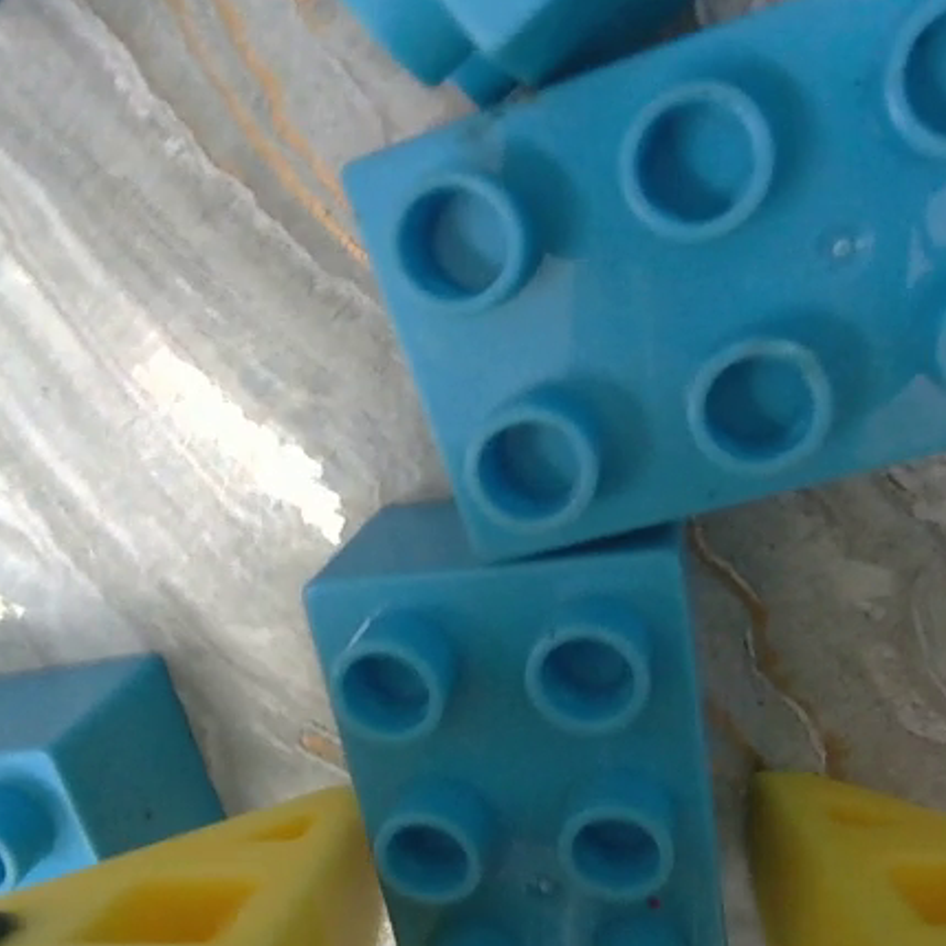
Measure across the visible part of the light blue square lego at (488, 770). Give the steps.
True span: about 3.0 cm
Edge pixels: (356, 786), (706, 745)
Span in pixels = sqrt((706 - 356)^2 + (786 - 745)^2) = 352 px
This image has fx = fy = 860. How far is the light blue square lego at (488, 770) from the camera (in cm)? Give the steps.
Distance = focal length * true span / span in pixels = 860 * 3.0 / 352 = 7.3 cm
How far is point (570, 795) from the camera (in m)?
0.072
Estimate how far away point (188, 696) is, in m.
0.099
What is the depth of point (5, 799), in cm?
8.2
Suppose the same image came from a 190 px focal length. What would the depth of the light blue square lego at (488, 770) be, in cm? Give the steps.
Distance = focal length * true span / span in pixels = 190 * 3.0 / 352 = 1.6 cm
